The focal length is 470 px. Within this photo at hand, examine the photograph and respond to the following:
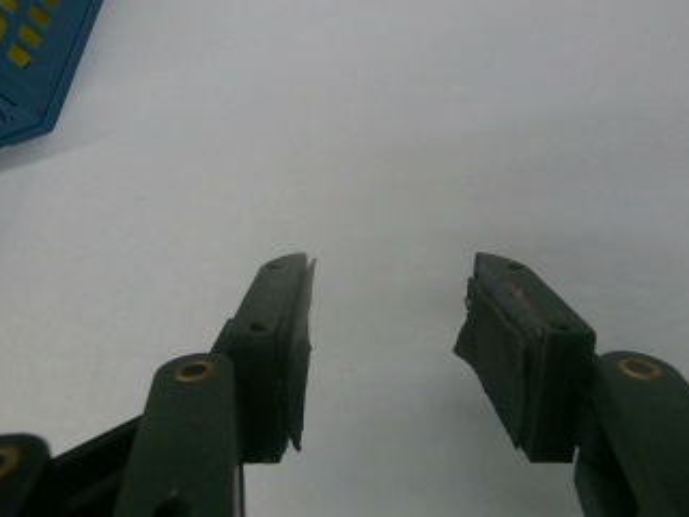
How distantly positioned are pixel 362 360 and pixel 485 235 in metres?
0.055

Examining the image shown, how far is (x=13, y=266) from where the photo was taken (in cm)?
24.0

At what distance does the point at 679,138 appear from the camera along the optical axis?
136mm

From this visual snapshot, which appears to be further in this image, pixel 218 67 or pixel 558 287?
pixel 218 67

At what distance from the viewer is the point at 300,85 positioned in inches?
8.34

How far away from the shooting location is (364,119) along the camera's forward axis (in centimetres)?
18.8

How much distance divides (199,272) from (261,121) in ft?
0.243

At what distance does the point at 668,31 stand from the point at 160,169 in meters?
0.211

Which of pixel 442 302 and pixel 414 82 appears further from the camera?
pixel 414 82

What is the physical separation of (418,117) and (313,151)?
0.044 meters

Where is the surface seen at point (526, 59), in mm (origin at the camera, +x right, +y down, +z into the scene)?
(66, -73, 169)

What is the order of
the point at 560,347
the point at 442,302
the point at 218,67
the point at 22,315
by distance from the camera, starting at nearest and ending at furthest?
the point at 560,347 < the point at 442,302 < the point at 22,315 < the point at 218,67

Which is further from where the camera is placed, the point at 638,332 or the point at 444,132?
the point at 444,132

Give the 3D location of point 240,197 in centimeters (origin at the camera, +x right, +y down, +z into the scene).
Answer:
(-4.4, -2.6, 19.7)

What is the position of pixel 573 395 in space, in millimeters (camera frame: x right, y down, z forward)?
(35, 21, 72)

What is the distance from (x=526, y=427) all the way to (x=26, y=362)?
0.214 m

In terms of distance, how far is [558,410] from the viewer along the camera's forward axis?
0.072m

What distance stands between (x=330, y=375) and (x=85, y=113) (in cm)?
23.2

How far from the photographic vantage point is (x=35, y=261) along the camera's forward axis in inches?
9.21

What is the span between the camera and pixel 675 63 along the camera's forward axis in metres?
0.146

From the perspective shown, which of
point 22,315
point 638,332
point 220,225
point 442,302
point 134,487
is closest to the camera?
point 134,487

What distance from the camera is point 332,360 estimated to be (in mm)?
150

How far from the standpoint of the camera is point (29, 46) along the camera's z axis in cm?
27.5
